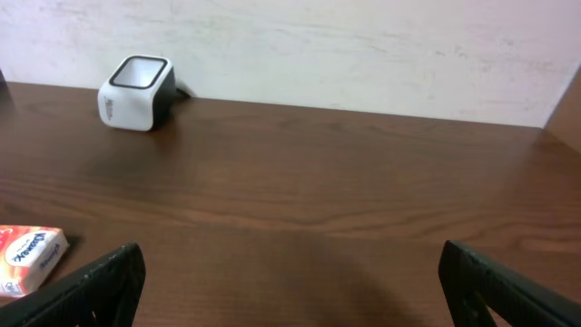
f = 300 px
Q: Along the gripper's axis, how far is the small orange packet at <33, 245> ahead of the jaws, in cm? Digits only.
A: 11.5
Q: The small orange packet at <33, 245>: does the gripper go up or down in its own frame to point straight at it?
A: down
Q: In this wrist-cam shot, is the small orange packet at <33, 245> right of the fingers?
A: no
